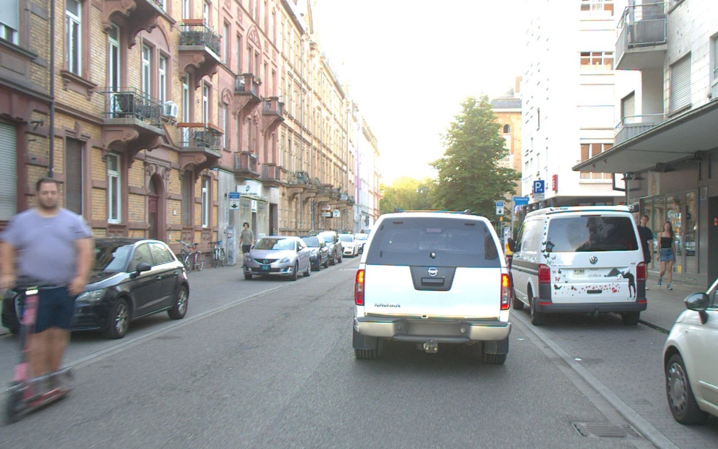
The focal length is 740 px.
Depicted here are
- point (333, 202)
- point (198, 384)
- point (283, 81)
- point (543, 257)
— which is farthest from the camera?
point (333, 202)

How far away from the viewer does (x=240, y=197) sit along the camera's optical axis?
109 feet

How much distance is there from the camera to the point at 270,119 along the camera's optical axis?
4155 centimetres

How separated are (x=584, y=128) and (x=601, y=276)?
28.8 metres

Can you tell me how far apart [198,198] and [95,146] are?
9210 millimetres

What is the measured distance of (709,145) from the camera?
59.3ft

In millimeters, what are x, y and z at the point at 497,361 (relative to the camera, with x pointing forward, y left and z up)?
(8589, -1623, -1529)

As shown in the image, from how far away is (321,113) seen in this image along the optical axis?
65.0 metres

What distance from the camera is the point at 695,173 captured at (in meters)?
19.5

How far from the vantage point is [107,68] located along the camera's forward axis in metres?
21.6

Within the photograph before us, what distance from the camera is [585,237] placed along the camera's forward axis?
12.2 m

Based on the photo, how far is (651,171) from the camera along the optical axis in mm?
23360

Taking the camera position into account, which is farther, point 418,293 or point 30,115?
point 30,115

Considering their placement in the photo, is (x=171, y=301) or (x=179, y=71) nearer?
(x=171, y=301)

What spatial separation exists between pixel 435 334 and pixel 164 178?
65.6ft

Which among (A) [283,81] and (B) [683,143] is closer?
(B) [683,143]

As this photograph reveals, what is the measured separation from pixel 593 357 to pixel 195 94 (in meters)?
23.4

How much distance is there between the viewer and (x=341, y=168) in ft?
263

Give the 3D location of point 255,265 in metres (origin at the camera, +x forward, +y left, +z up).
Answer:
(24.56, 3.42, -1.29)

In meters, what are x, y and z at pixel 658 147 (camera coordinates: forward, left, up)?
(19.02, -7.82, 1.91)

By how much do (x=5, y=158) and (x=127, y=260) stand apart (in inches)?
276

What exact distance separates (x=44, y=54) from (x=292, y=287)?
28.2 feet

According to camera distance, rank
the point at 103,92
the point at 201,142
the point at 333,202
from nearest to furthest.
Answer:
the point at 103,92 < the point at 201,142 < the point at 333,202
